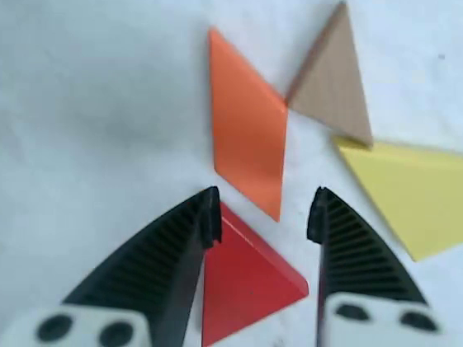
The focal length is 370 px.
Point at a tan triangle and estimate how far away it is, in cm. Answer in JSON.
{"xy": [327, 93], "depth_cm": 11.5}
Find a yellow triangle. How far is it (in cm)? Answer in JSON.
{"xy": [439, 199], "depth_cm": 13.2}
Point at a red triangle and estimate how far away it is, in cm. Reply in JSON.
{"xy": [250, 283], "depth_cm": 16.6}
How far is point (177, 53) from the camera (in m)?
0.119
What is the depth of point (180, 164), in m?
0.143
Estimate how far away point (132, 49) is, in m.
0.119
